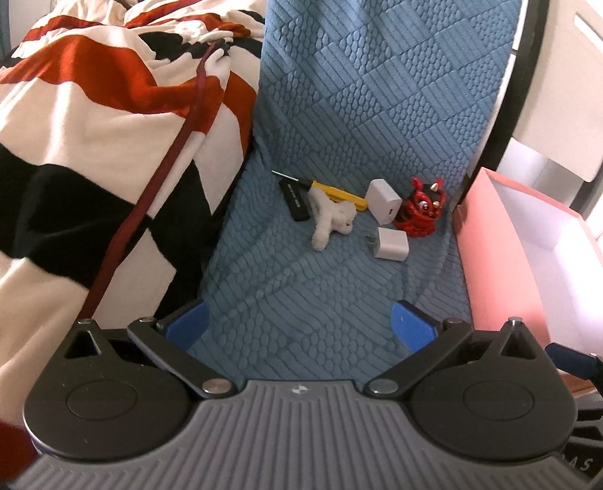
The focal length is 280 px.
How far is point (133, 446) from where the picture was taken?
Answer: 0.034 m
At what distance from the camera does point (480, 167) appear?
Answer: 0.410 m
Estimate the camera's range to point (522, 222).
Answer: 0.420 m
How much distance separates the camera from point (126, 141)?
Answer: 0.211 m
How far from the camera would you say point (212, 39) is?
Answer: 0.430 m
What's the depth to point (374, 58)?
Answer: 0.328 m
what's the real distance point (212, 39) to point (480, 167)
Answer: 0.553 m
